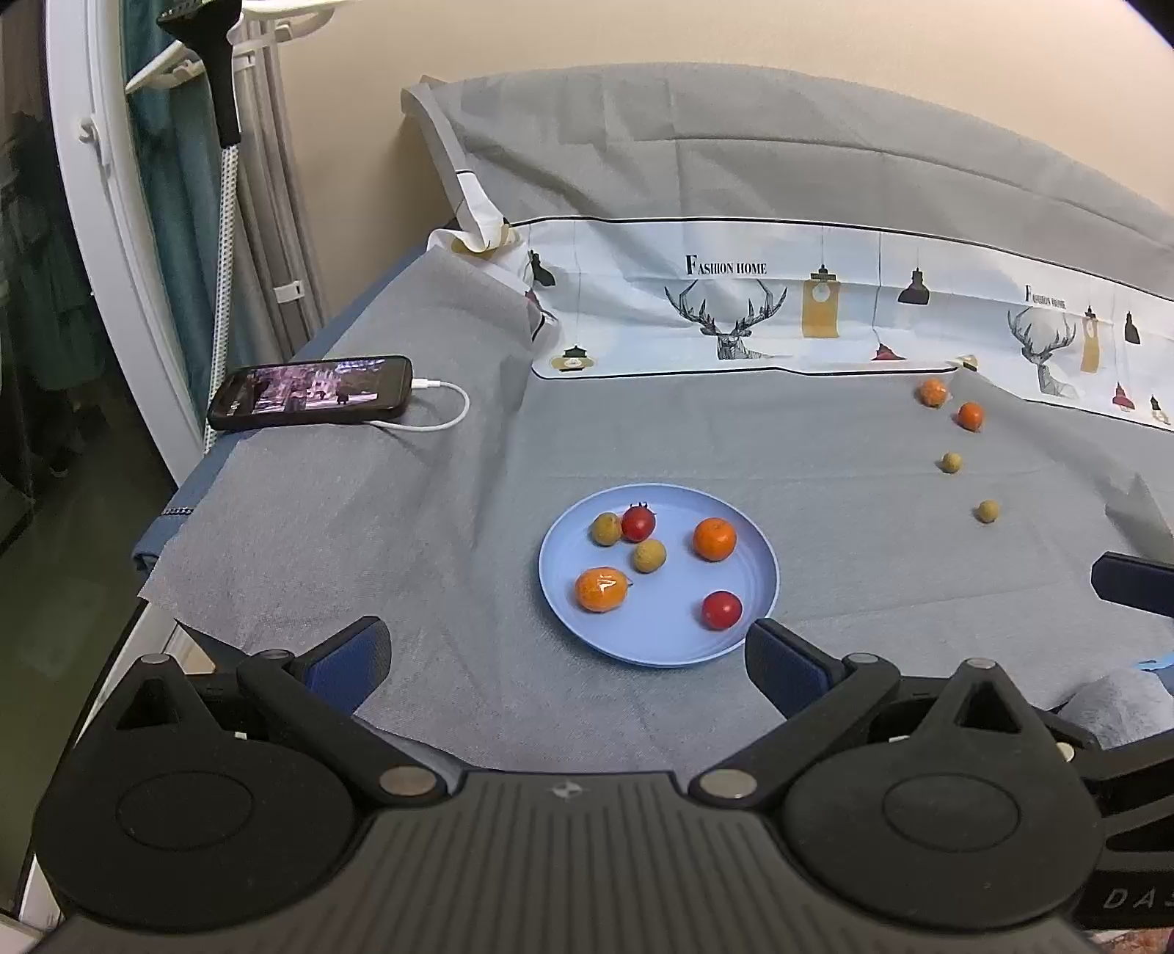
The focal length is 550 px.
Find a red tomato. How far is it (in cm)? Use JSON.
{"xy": [721, 610], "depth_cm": 40.8}
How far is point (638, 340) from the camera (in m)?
0.788
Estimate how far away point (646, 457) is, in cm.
59.6
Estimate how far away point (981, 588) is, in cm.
42.3
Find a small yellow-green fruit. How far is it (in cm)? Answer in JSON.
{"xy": [650, 556], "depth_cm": 45.6}
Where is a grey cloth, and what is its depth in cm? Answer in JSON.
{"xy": [441, 529], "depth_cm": 41.2}
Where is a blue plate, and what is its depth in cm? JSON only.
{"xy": [661, 646], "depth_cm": 40.6}
